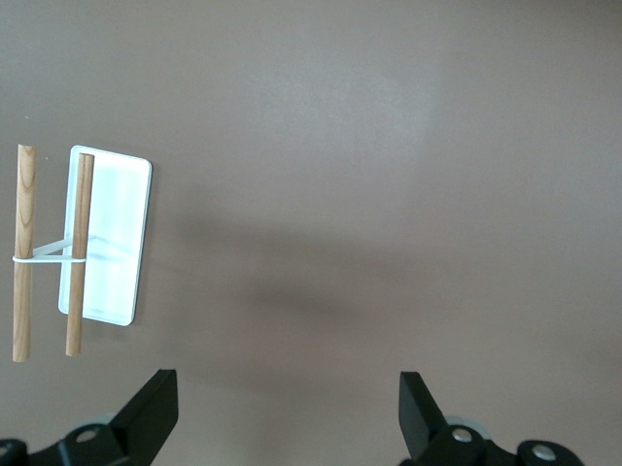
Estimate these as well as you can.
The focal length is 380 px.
Query: I want to touch the rack at (106, 238). How should I move, in my own frame? Roughly is fine.
Result: 27 centimetres to the left, 3 centimetres up and 35 centimetres forward
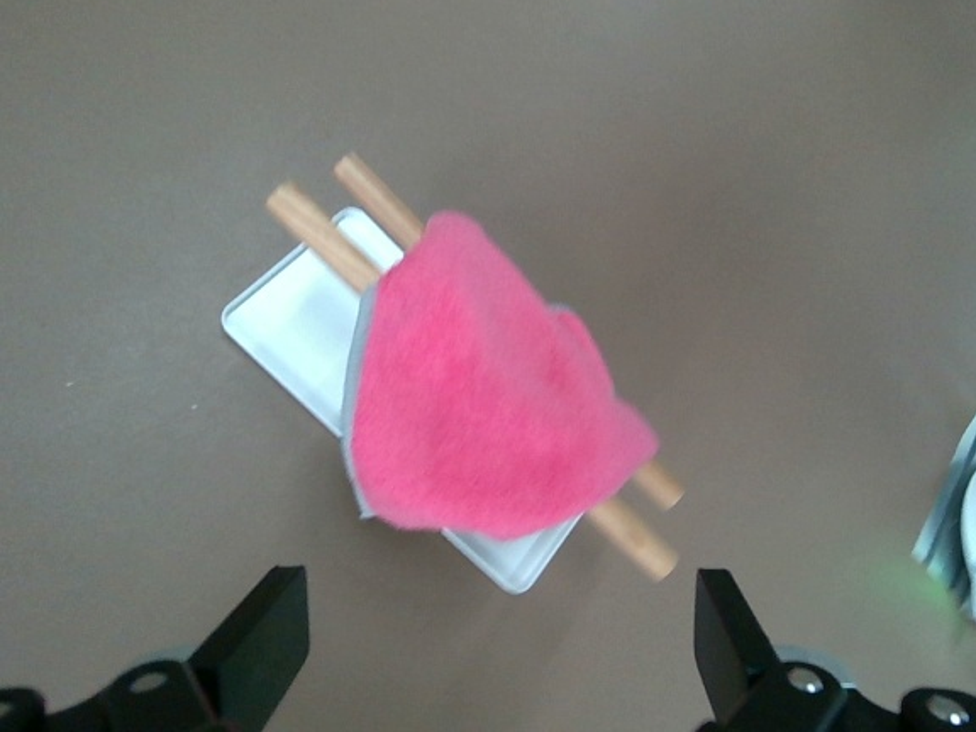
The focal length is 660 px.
Query: I want to touch the towel at (483, 402). How should I move, in my own frame? Roughly is fine.
Result: 2 centimetres to the left, 2 centimetres up and 11 centimetres forward
